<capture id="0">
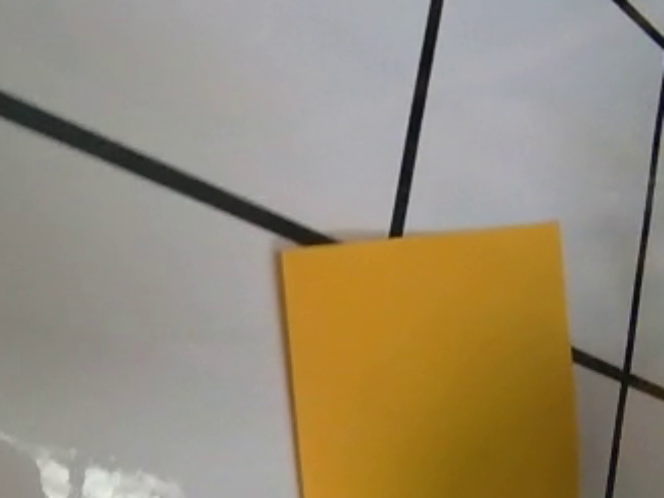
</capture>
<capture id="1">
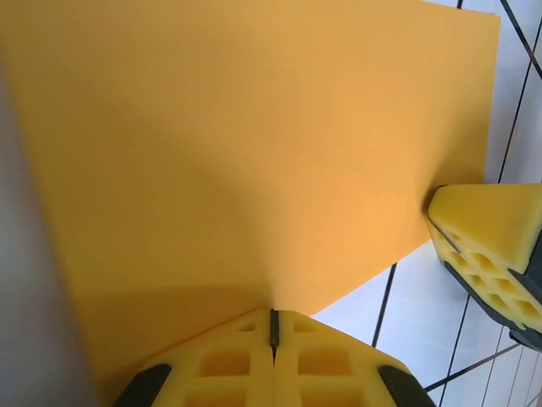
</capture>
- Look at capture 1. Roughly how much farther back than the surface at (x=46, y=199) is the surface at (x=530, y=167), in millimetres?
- About 179mm
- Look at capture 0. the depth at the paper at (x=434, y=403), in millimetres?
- About 177mm
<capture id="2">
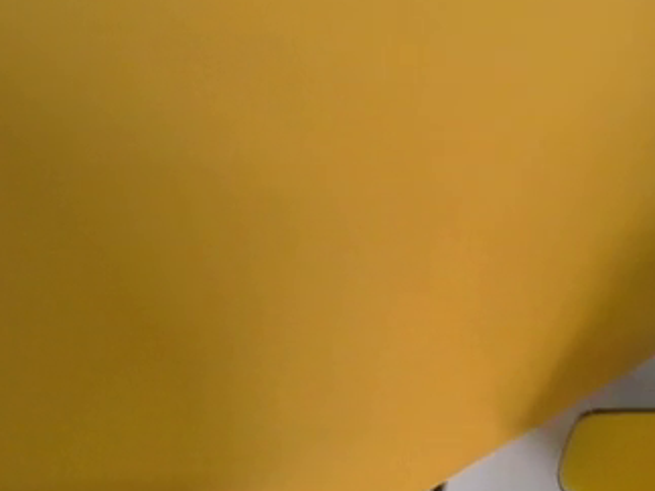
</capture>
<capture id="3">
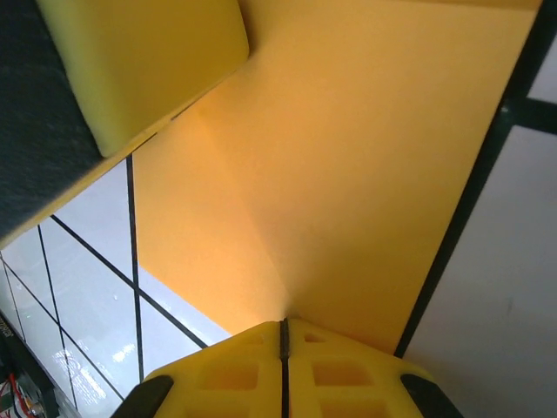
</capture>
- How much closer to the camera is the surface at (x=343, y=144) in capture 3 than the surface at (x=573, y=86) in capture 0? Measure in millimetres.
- 155mm
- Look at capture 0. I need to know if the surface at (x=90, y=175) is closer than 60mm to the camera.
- No
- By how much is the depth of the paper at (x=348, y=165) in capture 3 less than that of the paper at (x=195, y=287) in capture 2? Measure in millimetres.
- 46mm
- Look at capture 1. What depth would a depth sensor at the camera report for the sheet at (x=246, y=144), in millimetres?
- About 81mm
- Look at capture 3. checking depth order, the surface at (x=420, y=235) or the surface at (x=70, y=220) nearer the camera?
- The surface at (x=420, y=235)
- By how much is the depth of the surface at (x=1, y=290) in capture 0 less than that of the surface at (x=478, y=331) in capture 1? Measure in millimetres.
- 116mm
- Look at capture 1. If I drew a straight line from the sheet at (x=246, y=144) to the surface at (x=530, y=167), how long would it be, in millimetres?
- About 246mm
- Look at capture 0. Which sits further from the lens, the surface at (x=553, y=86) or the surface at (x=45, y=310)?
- The surface at (x=553, y=86)
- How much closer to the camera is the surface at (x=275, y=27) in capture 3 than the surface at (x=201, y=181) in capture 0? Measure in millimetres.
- 71mm
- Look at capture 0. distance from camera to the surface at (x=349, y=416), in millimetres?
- About 159mm
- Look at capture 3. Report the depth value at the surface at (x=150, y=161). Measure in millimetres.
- About 110mm
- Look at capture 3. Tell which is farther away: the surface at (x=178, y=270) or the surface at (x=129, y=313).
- The surface at (x=129, y=313)
